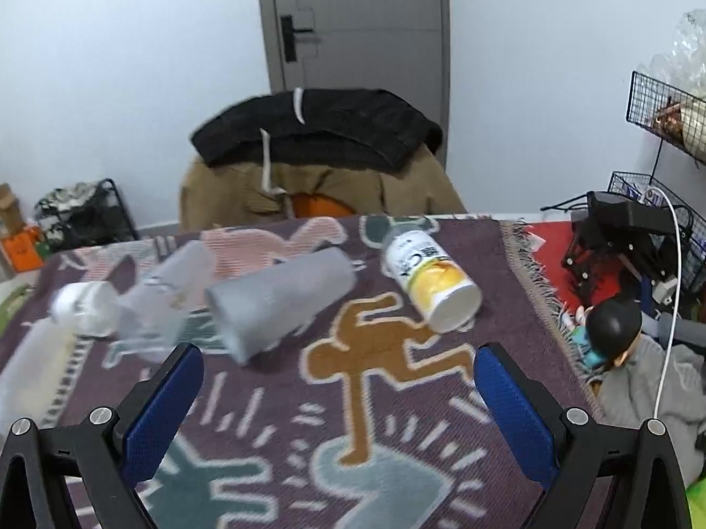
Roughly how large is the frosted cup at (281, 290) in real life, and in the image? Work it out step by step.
Real size ≈ 16.0 cm
Opposite edges: (218, 331), (341, 252)
Apparent size = √((341 − 218)² + (331 − 252)²) = 146 px
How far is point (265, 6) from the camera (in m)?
1.182
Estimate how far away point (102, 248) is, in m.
0.445
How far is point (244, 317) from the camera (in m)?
0.277
